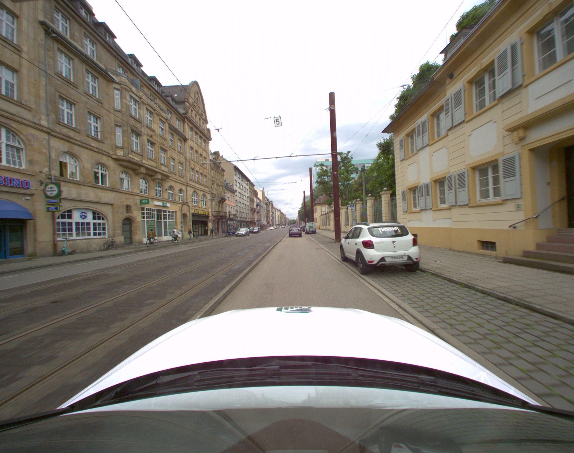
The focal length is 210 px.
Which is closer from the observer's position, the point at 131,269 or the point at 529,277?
the point at 529,277

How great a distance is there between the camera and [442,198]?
10528mm

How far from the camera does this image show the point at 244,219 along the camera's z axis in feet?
232

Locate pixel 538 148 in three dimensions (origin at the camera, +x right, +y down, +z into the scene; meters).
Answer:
(7.09, -2.16, 6.14)

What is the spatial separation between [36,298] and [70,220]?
15949 millimetres

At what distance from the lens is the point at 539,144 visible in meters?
5.76

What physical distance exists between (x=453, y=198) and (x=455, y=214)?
0.67 metres

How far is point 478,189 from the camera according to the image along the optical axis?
801cm

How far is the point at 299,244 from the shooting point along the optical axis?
18.2m

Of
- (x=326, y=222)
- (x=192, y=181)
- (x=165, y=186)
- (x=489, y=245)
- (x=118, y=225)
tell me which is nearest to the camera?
(x=489, y=245)

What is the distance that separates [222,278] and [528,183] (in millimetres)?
9055

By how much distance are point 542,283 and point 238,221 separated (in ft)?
202

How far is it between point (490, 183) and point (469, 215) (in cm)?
131

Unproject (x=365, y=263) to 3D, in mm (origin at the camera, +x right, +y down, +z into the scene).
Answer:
(2194, 1115, 6365)

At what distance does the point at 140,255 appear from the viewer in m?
14.0

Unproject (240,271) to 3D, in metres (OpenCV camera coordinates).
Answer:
(-1.57, 1.44, 6.68)

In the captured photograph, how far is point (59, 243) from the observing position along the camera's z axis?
15.0 metres

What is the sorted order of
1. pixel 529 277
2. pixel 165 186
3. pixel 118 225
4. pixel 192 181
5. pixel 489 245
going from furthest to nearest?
pixel 192 181 > pixel 165 186 > pixel 118 225 > pixel 489 245 > pixel 529 277

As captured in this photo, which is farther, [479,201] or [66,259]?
[66,259]

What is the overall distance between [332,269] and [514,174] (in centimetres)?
613

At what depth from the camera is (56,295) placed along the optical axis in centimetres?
488

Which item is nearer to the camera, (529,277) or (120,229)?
(529,277)

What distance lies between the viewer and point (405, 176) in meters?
13.1
